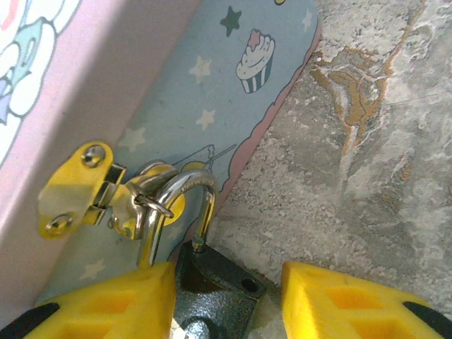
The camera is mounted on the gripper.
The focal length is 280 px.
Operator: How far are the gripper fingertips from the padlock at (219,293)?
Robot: approx. 0.3 inches
